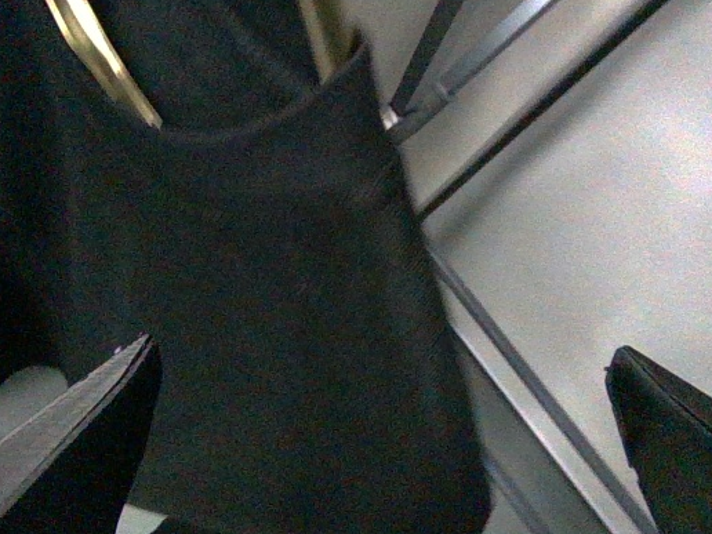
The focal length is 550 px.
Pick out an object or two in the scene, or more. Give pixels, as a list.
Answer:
- brass-coloured strip (83, 21)
- plain dark garment (262, 304)

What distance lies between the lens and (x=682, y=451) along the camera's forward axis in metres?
0.085

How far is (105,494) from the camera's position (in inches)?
3.09

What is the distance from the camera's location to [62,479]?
6.7 cm

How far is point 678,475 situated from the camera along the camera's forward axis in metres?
0.086

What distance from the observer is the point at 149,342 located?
9.8 centimetres

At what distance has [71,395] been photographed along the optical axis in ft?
0.247

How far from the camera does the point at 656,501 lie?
0.298 feet
